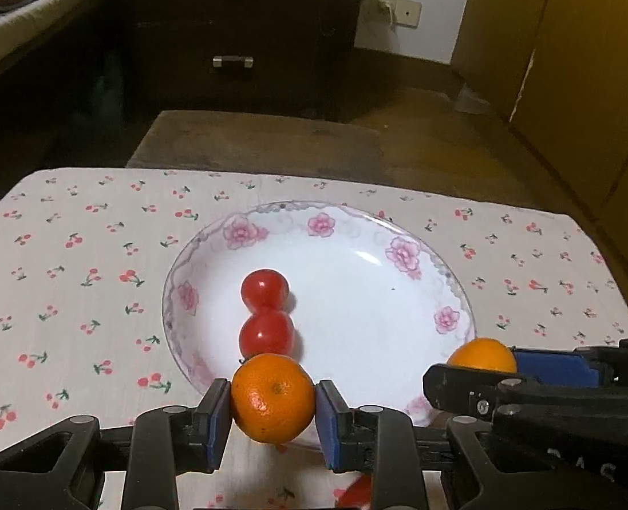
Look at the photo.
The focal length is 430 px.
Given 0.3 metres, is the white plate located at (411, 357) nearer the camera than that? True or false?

True

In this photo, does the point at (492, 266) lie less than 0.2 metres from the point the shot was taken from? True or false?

False

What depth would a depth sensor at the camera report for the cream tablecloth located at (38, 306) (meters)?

Roughly 0.247 metres

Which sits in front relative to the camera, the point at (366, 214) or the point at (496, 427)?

The point at (496, 427)

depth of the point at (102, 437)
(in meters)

Roughly 0.087 metres

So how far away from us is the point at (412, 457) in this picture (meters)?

Roughly 0.079 metres

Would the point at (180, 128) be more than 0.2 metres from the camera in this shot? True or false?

True

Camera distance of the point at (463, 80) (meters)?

Roughly 1.292 metres

